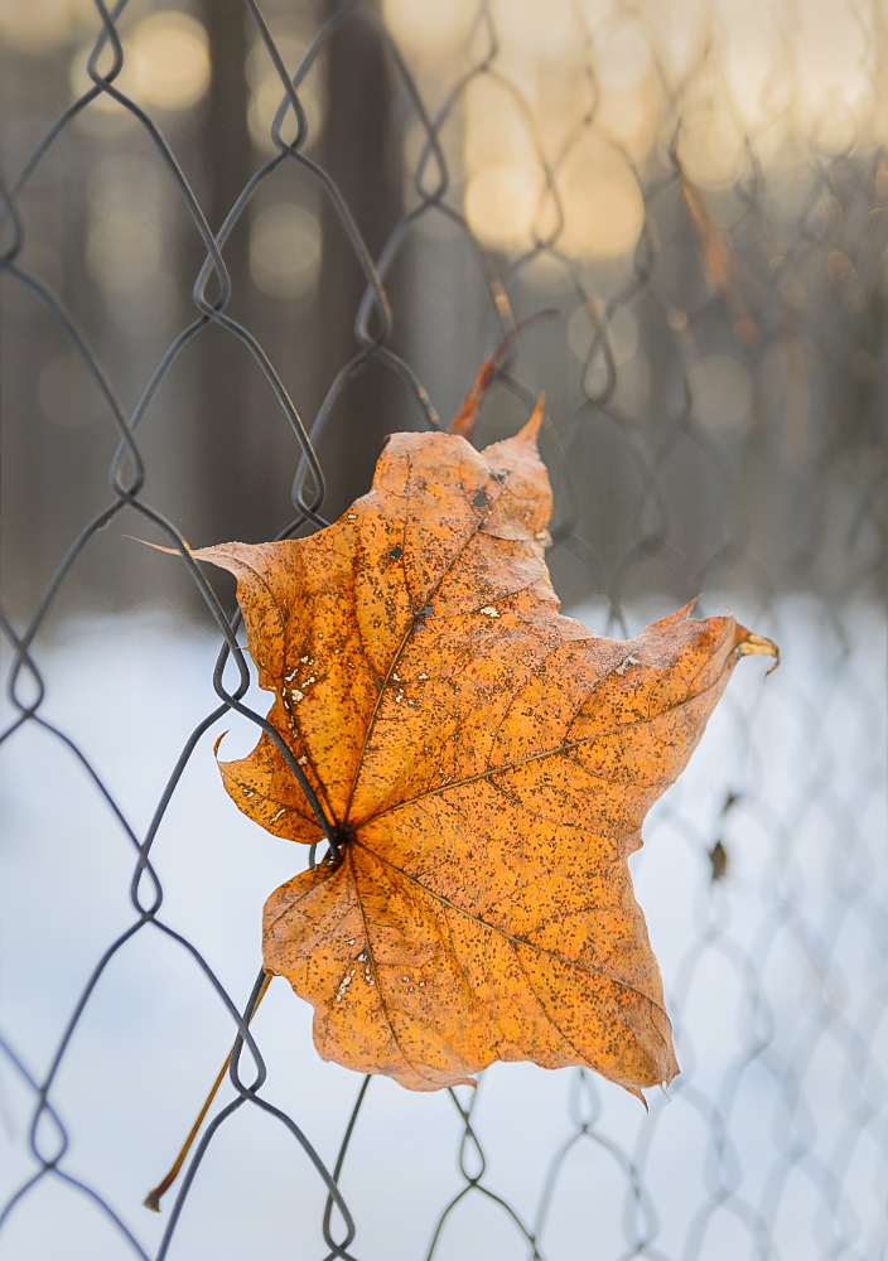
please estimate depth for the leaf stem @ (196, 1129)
roughly 22.5cm
